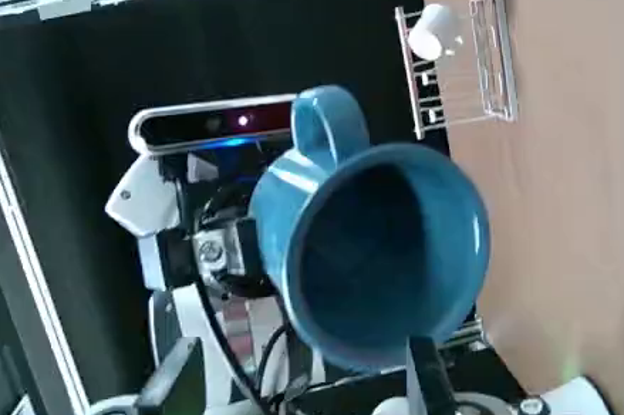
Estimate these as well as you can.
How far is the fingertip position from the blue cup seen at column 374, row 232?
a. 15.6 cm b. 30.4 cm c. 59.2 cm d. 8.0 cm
d
